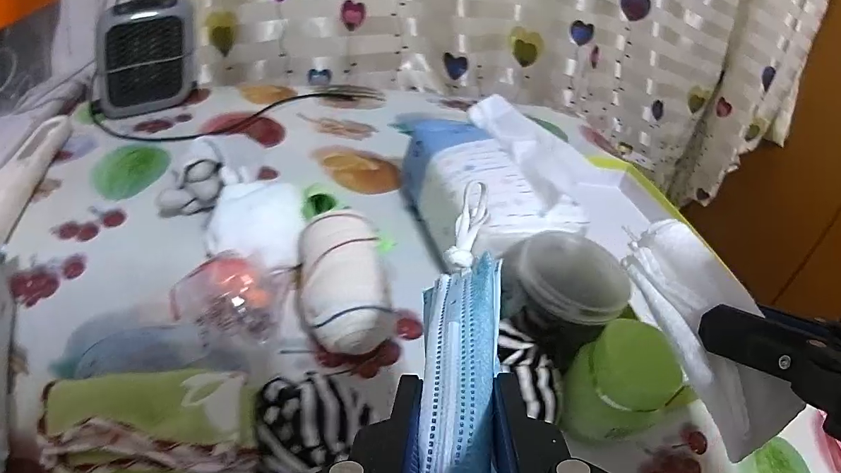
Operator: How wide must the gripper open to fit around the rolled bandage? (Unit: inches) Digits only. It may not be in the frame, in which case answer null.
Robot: 2.0
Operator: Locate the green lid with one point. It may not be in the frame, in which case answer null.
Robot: (625, 382)
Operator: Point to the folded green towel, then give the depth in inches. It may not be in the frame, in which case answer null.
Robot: (138, 417), 5.5in
